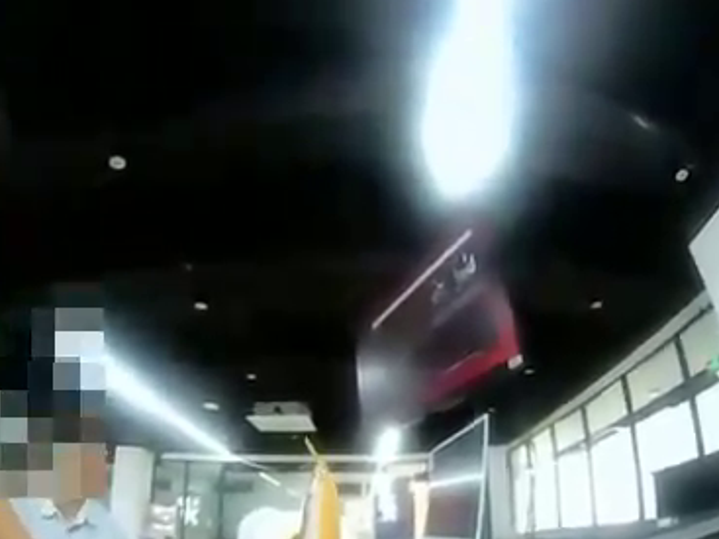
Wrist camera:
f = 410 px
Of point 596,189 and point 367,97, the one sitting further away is point 596,189.
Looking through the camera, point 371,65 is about 1.9 meters away.
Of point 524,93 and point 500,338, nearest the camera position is point 500,338.
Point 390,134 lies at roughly 2.2 meters from the camera.
